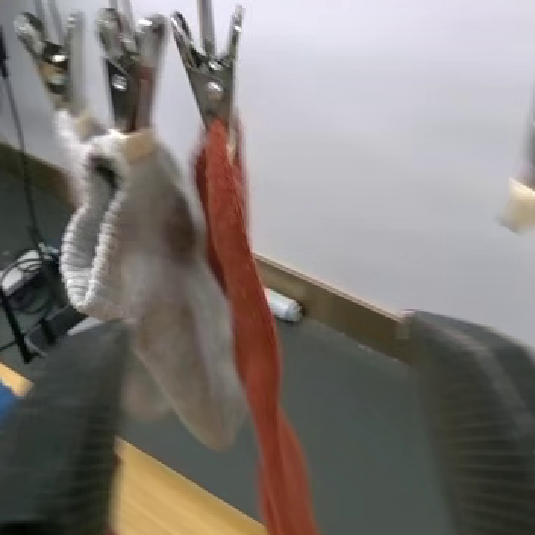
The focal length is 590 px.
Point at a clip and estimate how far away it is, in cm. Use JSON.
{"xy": [132, 50], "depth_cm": 20.5}
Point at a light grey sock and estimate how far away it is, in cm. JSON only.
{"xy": [135, 267], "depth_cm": 25.2}
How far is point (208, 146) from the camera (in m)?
0.232
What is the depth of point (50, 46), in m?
0.250
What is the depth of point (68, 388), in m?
0.079
